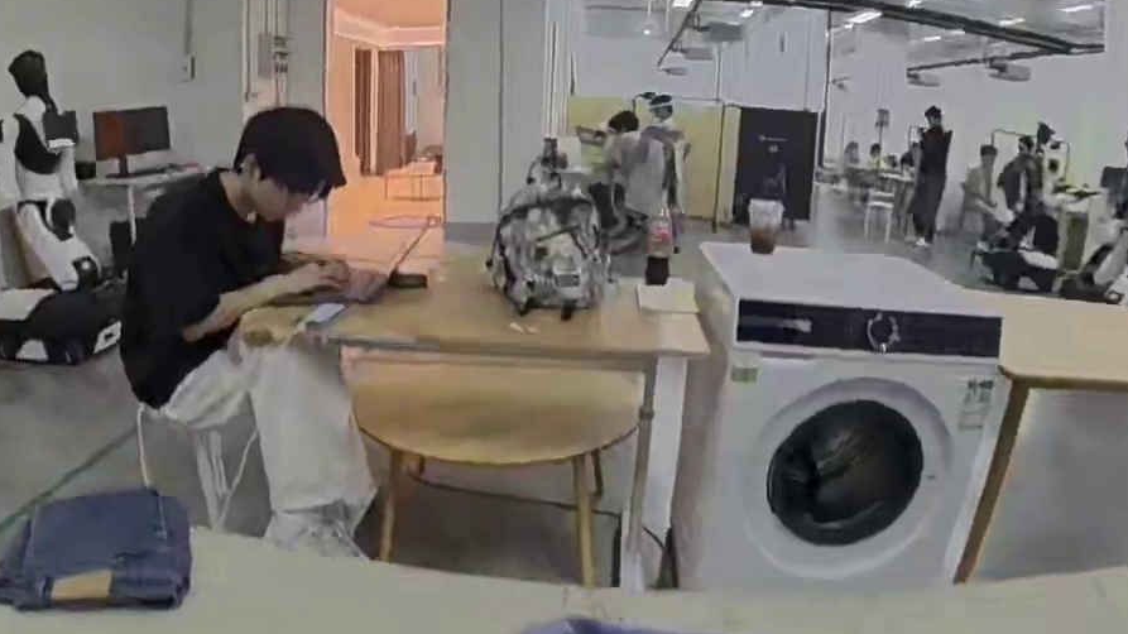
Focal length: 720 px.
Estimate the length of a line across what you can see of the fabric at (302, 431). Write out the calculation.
Real span ≈ 47.4 cm
Endpoints: (215, 354), (373, 493)
Span in the image = √((373 - 215)² + (493 - 354)²) = 210 px
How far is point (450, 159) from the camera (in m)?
6.10
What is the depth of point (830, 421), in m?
1.36
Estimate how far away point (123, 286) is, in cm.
341.2
